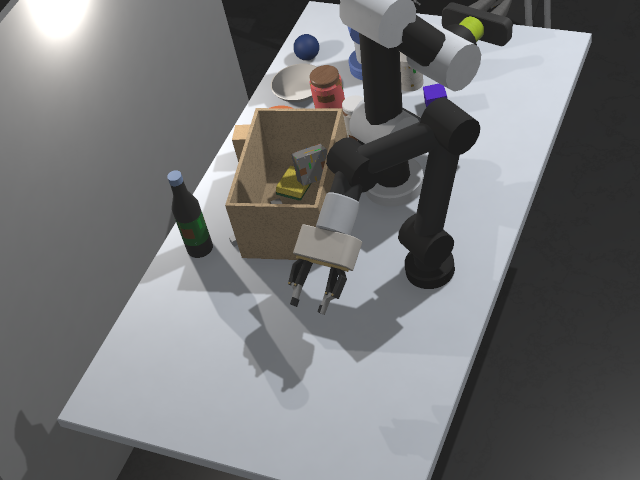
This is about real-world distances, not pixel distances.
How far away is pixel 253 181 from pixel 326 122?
211mm

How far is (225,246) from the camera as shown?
2.636 m

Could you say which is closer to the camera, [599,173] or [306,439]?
[306,439]

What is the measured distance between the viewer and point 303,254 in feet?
7.632

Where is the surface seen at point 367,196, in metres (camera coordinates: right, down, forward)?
(0.107, -0.098, 2.660)

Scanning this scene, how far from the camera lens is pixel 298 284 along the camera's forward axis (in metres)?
2.333

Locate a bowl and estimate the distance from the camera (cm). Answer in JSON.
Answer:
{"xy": [293, 83], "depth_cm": 296.5}

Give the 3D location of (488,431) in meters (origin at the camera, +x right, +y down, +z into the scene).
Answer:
(0.452, 0.514, 3.172)

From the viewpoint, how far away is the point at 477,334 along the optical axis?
236.6 cm

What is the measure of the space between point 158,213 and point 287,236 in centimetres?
78.7

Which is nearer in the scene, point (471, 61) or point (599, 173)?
point (471, 61)

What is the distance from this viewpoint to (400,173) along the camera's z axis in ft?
8.530

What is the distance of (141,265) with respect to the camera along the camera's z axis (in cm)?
317.7

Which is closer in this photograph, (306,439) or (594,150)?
(306,439)

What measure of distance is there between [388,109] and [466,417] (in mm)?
1093

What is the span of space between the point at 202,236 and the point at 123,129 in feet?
1.723

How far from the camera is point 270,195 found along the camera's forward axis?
271.6cm

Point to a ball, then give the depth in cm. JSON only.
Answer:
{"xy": [306, 47], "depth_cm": 297.2}

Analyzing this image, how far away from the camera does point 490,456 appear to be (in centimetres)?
312.1
